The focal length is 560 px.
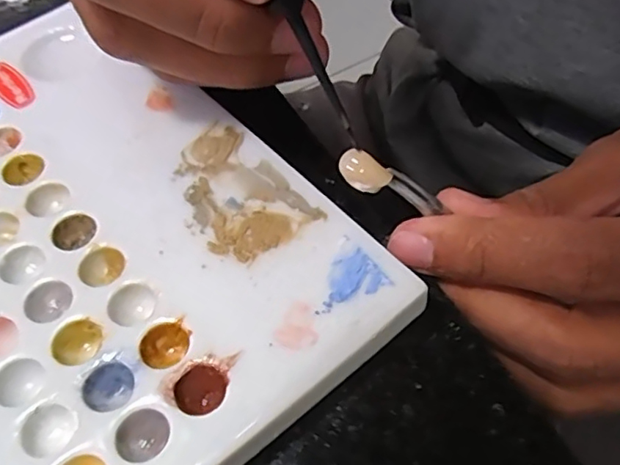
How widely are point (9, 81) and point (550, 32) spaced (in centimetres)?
21.8

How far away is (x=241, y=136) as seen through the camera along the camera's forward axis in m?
0.155

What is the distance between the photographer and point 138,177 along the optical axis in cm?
15.3

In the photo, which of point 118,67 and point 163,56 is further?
point 118,67

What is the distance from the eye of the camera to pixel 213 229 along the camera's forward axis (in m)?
0.138

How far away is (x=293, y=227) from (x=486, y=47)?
0.213 metres

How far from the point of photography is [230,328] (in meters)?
0.122

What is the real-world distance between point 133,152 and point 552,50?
202mm

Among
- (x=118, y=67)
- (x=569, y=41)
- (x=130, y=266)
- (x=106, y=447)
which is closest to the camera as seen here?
(x=106, y=447)

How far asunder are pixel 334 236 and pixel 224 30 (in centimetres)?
4.9

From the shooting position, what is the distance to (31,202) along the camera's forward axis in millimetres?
153

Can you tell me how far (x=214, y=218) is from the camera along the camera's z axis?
140mm

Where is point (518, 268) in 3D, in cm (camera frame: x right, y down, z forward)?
(4.7, 0.8, 11.9)

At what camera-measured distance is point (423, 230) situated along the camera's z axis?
0.424ft

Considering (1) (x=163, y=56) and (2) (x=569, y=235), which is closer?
(2) (x=569, y=235)

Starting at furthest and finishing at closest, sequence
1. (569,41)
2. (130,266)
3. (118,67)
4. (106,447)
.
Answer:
(569,41) > (118,67) > (130,266) > (106,447)

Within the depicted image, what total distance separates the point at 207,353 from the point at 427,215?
58mm

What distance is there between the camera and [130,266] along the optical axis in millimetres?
136

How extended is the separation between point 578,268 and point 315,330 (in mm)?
57

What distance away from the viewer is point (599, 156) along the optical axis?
0.145 m

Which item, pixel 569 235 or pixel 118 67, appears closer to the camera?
pixel 569 235

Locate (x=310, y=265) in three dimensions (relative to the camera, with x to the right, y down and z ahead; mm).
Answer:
(1, 8, 129)

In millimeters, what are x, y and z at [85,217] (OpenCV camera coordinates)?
(-54, -3, 147)
